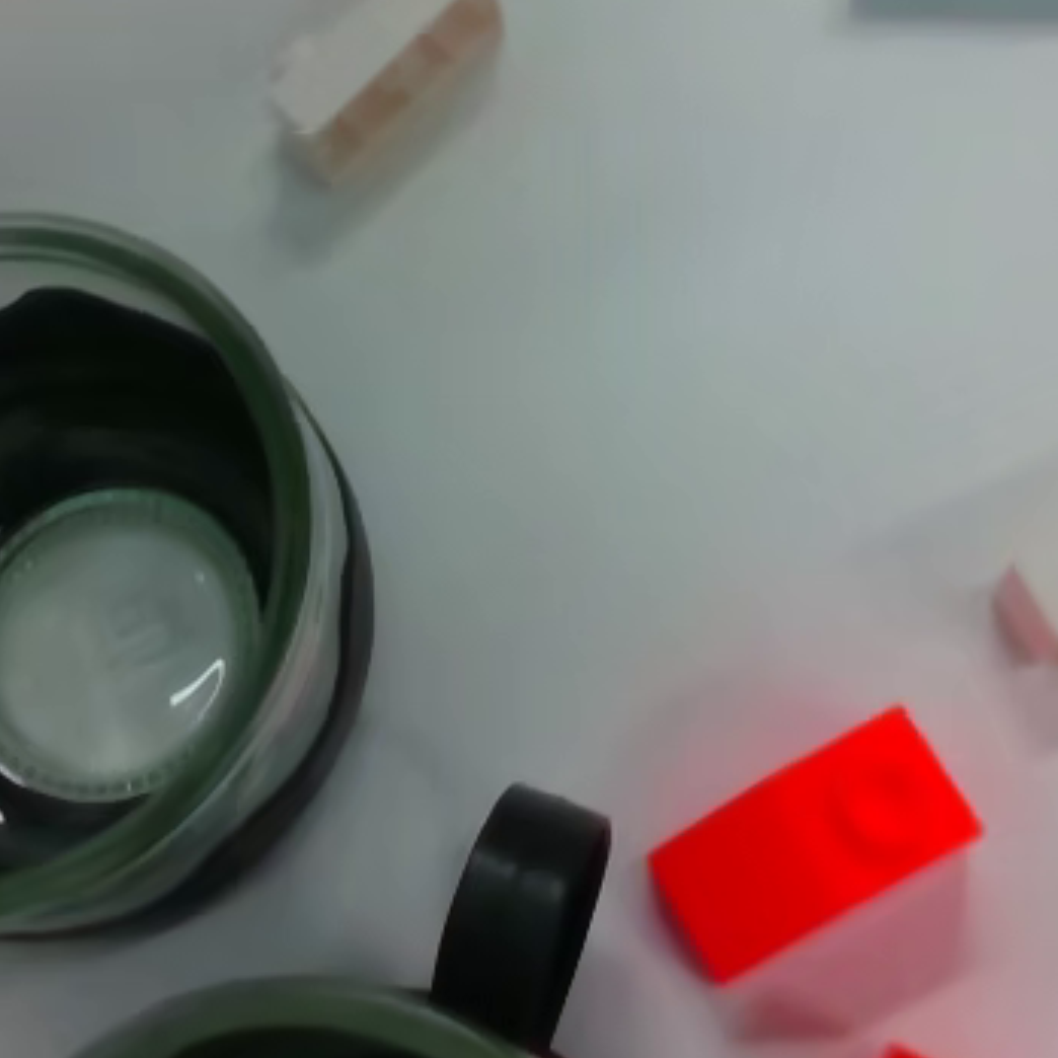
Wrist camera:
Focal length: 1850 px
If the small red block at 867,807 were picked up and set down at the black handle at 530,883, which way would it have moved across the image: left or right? left
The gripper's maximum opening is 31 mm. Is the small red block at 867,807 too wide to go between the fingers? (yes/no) no
